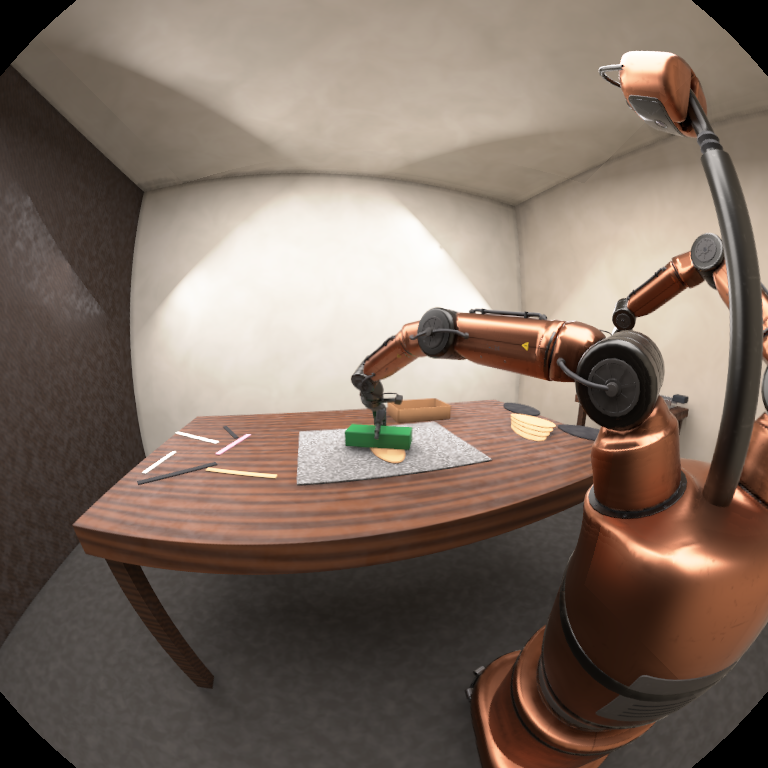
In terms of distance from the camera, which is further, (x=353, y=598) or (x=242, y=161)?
(x=242, y=161)

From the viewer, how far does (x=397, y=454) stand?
2.733 feet

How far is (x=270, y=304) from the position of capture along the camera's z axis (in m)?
2.166

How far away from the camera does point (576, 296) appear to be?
202.1 cm

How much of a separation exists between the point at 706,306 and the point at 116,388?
13.383 feet

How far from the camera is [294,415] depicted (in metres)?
1.311

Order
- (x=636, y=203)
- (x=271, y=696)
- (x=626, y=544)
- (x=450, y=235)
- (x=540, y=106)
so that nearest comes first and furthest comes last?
(x=626, y=544) → (x=271, y=696) → (x=540, y=106) → (x=636, y=203) → (x=450, y=235)

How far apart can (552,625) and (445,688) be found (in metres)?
0.710

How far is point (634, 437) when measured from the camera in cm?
25.4

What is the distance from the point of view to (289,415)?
130.9 centimetres

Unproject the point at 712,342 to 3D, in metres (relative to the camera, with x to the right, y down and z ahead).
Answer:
(1.891, -0.239, 0.930)

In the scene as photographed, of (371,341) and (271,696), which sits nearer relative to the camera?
(271,696)

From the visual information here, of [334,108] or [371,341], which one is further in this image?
[371,341]

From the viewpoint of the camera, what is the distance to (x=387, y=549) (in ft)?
1.644

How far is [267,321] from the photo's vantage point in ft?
7.157

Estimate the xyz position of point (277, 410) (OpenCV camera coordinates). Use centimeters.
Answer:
(-86.9, 21.6, 230.6)

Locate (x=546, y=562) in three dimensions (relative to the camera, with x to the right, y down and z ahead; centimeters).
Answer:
(84.6, 92.9, 118.6)

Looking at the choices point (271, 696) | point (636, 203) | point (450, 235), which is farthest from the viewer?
point (450, 235)

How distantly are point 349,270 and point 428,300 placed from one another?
725 millimetres

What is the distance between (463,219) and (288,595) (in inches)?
122.62

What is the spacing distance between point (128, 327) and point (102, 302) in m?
0.436

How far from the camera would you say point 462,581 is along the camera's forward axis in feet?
3.790

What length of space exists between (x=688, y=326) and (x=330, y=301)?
258.7cm
